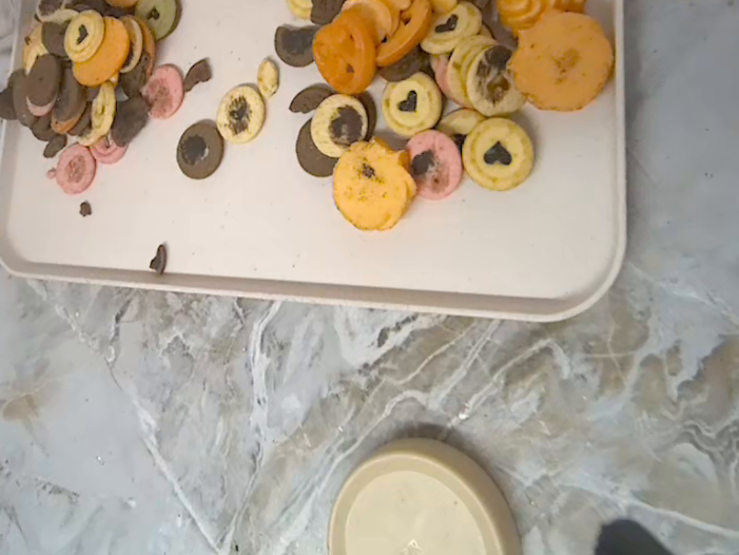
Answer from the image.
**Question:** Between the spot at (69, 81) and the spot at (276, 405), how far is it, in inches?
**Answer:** about 8.4 inches

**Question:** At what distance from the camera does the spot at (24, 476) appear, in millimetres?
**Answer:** about 438 millimetres

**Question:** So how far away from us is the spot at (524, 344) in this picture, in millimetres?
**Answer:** about 333 millimetres

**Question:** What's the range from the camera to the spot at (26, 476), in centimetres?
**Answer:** about 43.7 centimetres

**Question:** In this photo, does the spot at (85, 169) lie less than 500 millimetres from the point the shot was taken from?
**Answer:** yes

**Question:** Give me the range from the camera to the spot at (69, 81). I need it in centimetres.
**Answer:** about 39.5 centimetres

